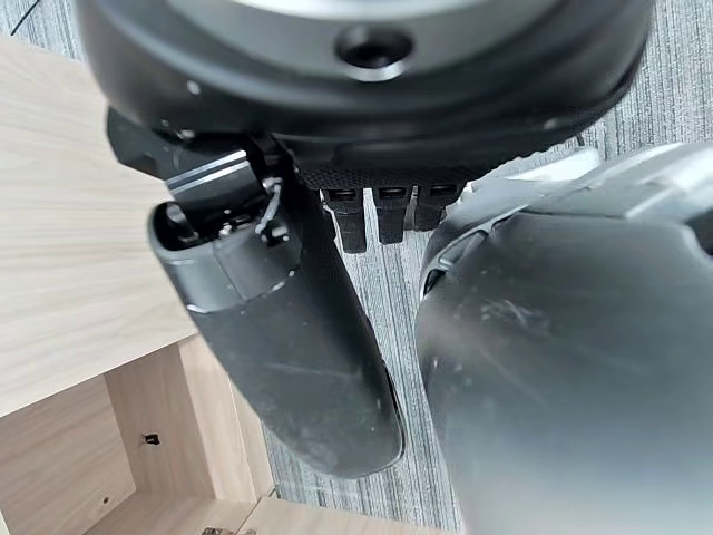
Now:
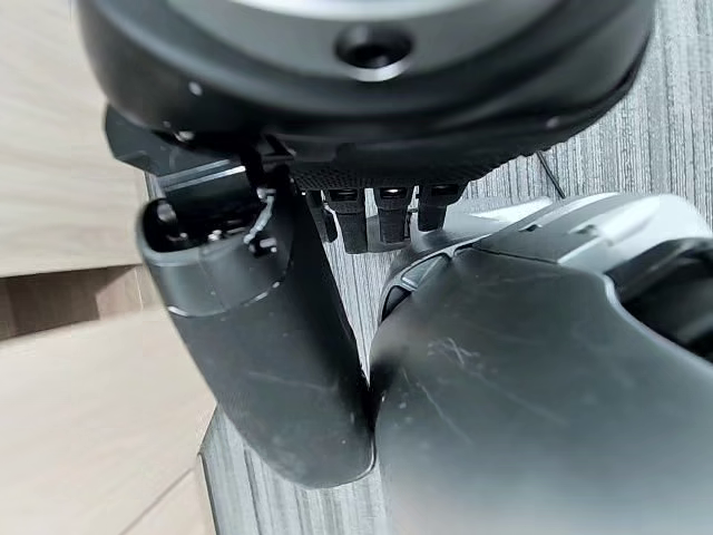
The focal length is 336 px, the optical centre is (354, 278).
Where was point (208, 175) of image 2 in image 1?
moved
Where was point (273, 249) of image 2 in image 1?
moved
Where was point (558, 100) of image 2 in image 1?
on the gripper
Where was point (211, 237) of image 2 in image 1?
moved
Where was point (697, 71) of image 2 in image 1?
out of view
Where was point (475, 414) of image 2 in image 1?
moved
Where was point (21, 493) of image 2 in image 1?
out of view
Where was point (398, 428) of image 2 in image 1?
moved
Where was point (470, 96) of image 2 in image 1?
on the gripper
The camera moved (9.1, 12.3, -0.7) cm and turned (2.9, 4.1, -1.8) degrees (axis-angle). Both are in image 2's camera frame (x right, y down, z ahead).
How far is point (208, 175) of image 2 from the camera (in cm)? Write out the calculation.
In image 1: it moved, so can't triangulate
Depth ≈ 5.6 cm
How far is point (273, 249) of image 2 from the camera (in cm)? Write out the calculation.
In image 1: it moved, so can't triangulate
Depth ≈ 5.9 cm
